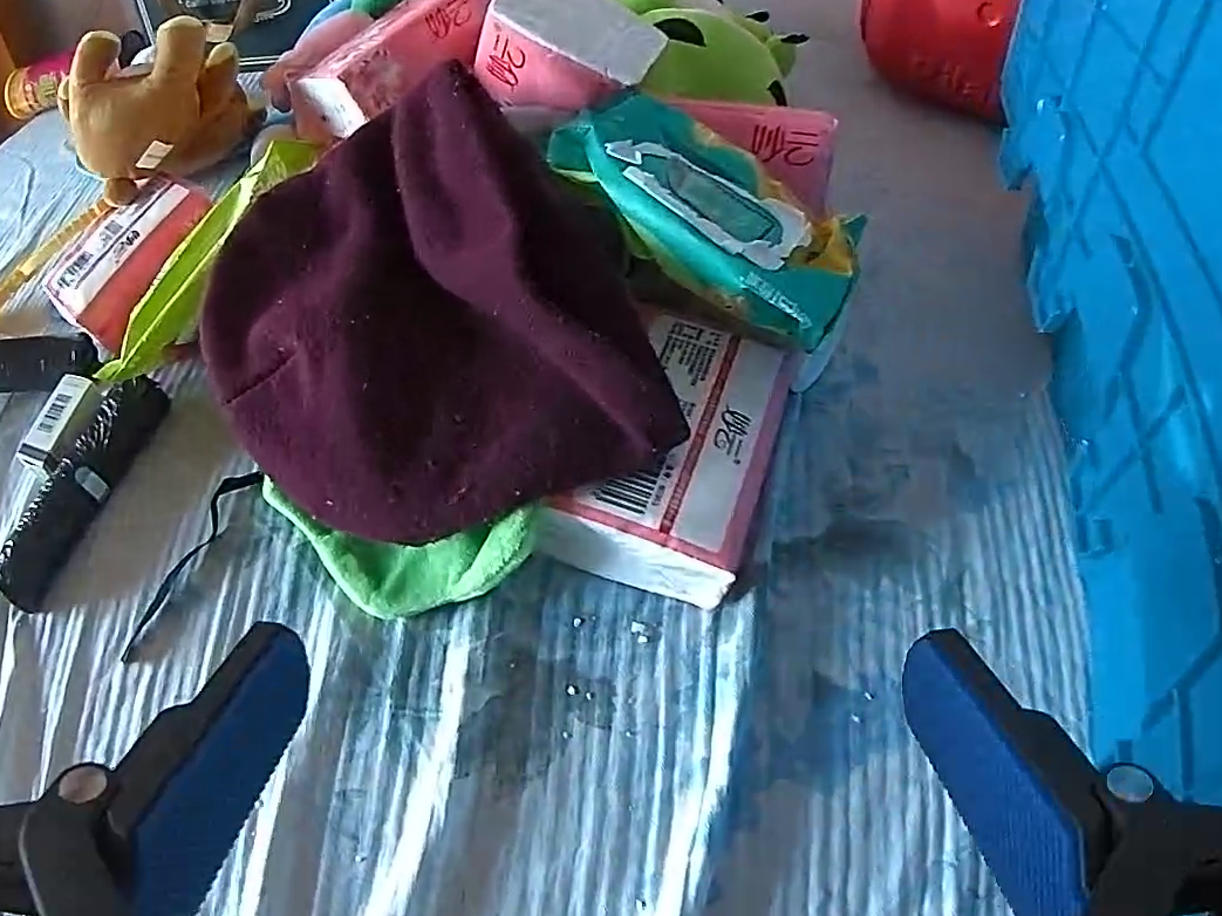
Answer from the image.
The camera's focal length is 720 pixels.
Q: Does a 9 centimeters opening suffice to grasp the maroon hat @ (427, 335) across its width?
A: no
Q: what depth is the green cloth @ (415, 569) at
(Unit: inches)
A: About 11.9 inches.
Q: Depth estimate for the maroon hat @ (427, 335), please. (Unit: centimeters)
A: 28.6 centimeters or so.
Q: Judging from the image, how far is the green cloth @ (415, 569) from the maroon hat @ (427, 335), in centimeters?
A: approx 10.1 centimeters
